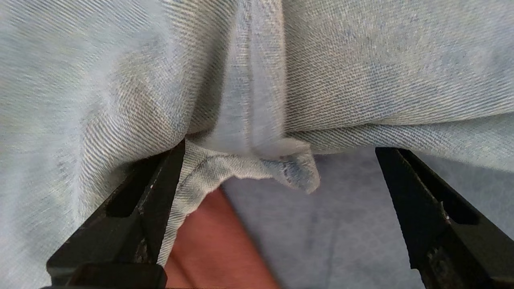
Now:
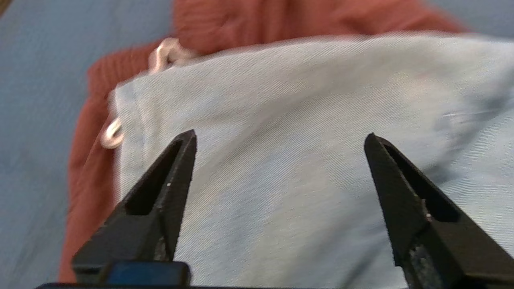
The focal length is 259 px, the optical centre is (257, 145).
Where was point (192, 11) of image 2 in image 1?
out of view
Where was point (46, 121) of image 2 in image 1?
out of view
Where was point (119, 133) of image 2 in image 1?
out of view
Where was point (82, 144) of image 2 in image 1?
out of view
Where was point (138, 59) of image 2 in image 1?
out of view
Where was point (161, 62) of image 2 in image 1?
out of view
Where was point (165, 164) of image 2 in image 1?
on the gripper
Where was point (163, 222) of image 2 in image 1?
on the gripper
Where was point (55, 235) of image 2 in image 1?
out of view
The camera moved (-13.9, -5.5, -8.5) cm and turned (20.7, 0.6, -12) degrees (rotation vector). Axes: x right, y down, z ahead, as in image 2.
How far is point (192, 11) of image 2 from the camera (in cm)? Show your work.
In image 1: out of view, so can't triangulate
Estimated depth ≈ 19.4 cm
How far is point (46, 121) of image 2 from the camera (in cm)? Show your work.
In image 1: out of view, so can't triangulate
Estimated depth ≈ 21.5 cm
